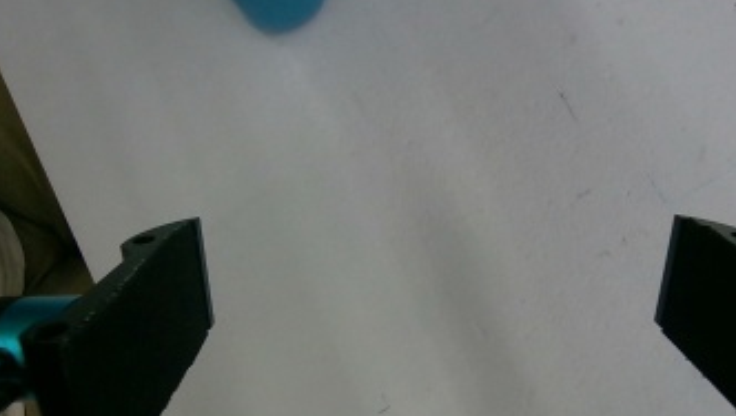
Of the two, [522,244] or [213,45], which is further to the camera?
[213,45]

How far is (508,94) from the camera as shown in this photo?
8.56 inches

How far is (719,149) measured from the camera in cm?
20.3

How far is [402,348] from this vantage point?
0.710ft

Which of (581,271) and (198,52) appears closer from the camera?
(581,271)

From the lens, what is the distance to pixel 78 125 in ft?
0.820

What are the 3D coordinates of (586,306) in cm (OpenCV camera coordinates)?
(9.5, 4.3, 20.6)

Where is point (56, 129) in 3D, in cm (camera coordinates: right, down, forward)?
(-16.1, -4.1, 25.2)

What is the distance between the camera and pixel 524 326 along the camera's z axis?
0.209 m

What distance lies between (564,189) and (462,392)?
3.96 inches

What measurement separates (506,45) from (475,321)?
0.416 feet

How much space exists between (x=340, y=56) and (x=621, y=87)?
12.9cm

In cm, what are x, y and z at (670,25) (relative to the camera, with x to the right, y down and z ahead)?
(13.5, -8.2, 20.9)

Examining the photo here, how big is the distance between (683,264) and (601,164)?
0.128 metres

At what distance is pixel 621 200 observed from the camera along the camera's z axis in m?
0.207

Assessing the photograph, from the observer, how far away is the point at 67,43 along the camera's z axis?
25.5 cm

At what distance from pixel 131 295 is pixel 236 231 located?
0.535 feet

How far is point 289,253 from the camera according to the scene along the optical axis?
0.227 m

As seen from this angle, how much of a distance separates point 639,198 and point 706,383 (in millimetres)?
82

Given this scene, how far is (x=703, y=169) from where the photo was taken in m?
0.203
